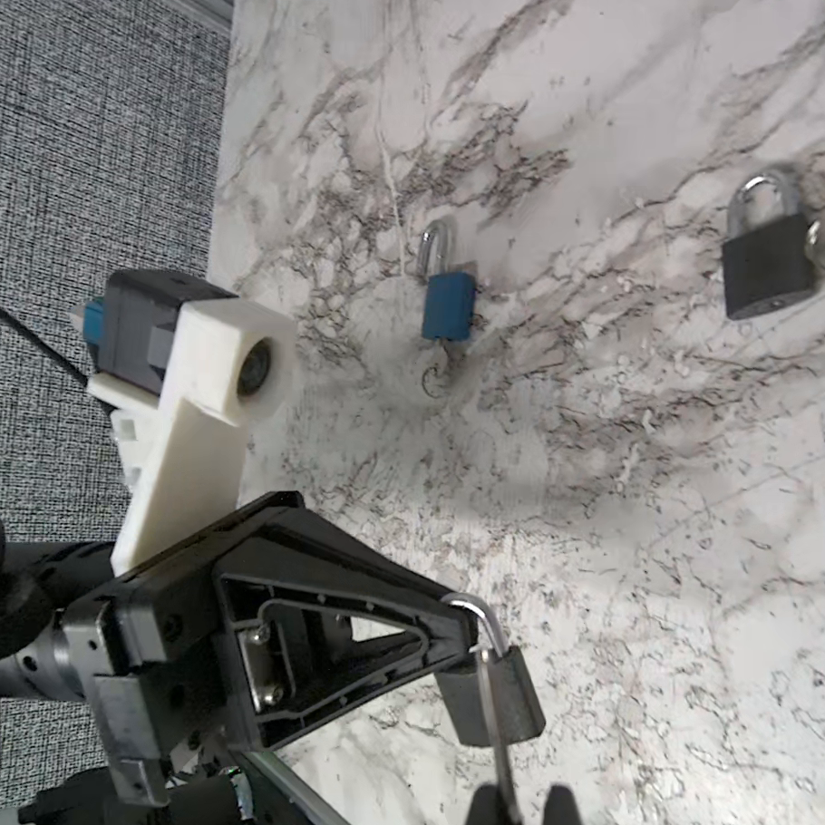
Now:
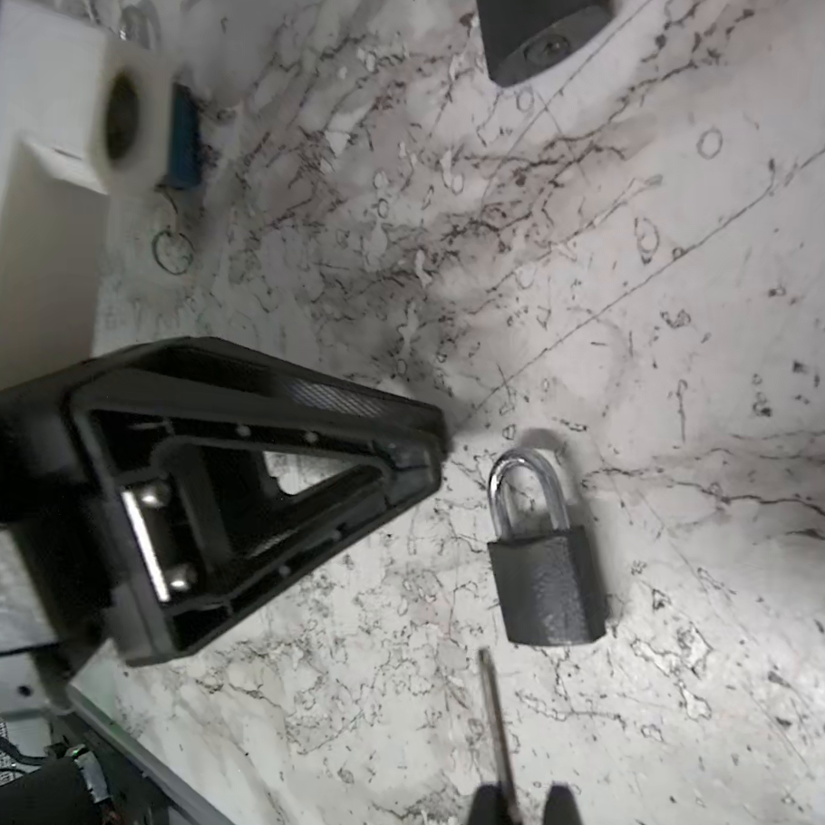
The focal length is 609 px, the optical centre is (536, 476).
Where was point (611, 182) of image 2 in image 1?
[805, 389]
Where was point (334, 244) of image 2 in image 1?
[576, 395]
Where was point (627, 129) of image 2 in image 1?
[820, 358]
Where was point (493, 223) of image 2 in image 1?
[711, 401]
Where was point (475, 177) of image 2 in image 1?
[700, 369]
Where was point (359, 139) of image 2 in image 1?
[609, 331]
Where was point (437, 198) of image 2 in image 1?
[667, 378]
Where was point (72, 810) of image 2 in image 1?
[220, 822]
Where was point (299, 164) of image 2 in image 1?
[556, 339]
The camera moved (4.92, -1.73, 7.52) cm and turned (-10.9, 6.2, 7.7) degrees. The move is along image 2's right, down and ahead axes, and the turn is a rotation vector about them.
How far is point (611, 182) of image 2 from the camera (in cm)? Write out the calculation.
In image 1: (805, 389)
Lens distortion: small, but non-square pixels can throw off triangulation
Depth by eye ≈ 14.6 cm
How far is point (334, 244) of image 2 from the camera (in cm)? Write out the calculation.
In image 1: (576, 395)
Lens distortion: small, but non-square pixels can throw off triangulation
Depth by eye ≈ 21.1 cm
